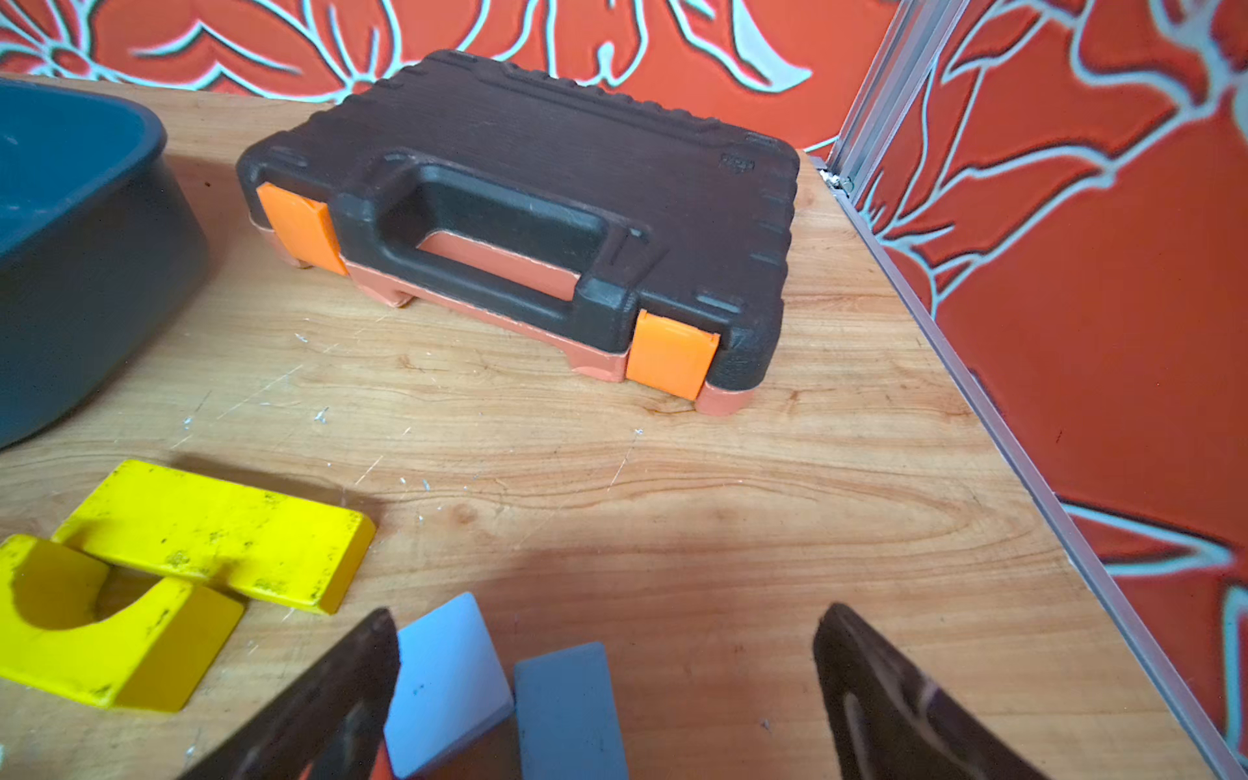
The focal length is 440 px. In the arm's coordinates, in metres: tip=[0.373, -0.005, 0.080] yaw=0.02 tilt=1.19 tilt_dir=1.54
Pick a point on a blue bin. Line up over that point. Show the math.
Blue bin: pixel (101, 236)
Spot straight below the gripper: (595, 677)
Offset right in the image: about -0.191 m
Offset up in the image: about 0.118 m
Image right, in the arm's axes = (cos(yaw), sin(yaw)) = (cos(0.02), sin(0.02)) = (1.000, 0.020)
Image up, in the arm's axes = (-sin(yaw), cos(yaw)) = (-0.020, 1.000)
Move = offset right * image right + offset up * image up = -0.191 * (1.000, 0.020) + 0.118 * (-0.020, 1.000) = (-0.193, 0.114) m
Goal = tip + move = (0.373, -0.005) + (-0.193, 0.114) = (0.180, 0.109) m
Length of the move = sqrt((-0.193)^2 + 0.114^2) = 0.224 m
Lined up to begin with (within 0.02 m)? 0.224 >= 0.02, so no
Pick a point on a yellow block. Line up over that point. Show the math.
Yellow block: pixel (279, 548)
Spot straight below the gripper: (595, 677)
Offset right in the image: about -0.107 m
Offset up in the image: about 0.032 m
Image right, in the arm's axes = (cos(yaw), sin(yaw)) = (cos(0.02), sin(0.02)) = (1.000, 0.020)
Image up, in the arm's axes = (-sin(yaw), cos(yaw)) = (-0.020, 1.000)
Move = offset right * image right + offset up * image up = -0.107 * (1.000, 0.020) + 0.032 * (-0.020, 1.000) = (-0.108, 0.030) m
Goal = tip + move = (0.373, -0.005) + (-0.108, 0.030) = (0.265, 0.025) m
Length of the move = sqrt((-0.108)^2 + 0.030^2) = 0.112 m
Lined up to begin with (within 0.02 m)? 0.112 >= 0.02, so no
